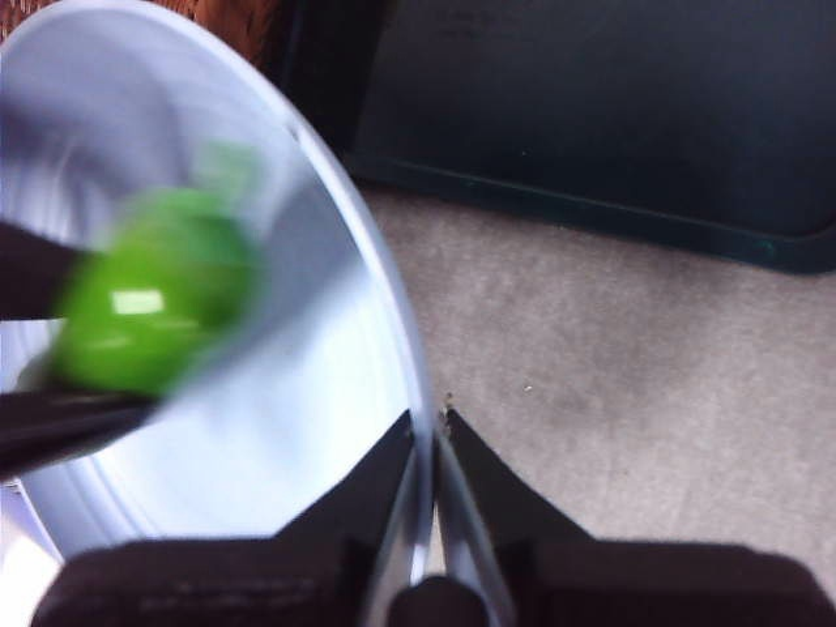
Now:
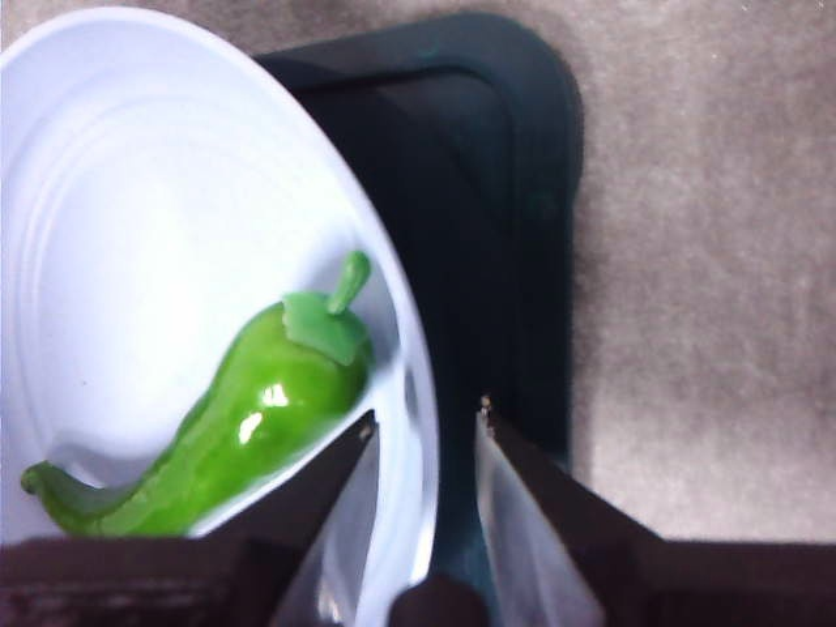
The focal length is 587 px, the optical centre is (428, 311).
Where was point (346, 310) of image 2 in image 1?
moved
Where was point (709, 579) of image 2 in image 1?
on the gripper
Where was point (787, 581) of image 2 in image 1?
on the gripper
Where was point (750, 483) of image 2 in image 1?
out of view
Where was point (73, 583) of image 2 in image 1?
on the gripper
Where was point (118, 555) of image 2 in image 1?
on the gripper
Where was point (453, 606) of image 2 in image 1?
on the gripper
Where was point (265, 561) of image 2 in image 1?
on the gripper
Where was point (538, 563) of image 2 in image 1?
on the gripper
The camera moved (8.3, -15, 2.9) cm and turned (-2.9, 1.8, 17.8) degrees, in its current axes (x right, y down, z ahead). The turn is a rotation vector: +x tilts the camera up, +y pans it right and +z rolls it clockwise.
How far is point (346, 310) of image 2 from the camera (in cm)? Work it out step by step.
Match in image 1: it moved, so can't triangulate
Depth by eye ~ 13.7 cm
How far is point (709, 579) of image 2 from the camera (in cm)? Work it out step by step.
Match in image 1: it moves with the camera, so can't triangulate
Depth by eye ~ 5.4 cm
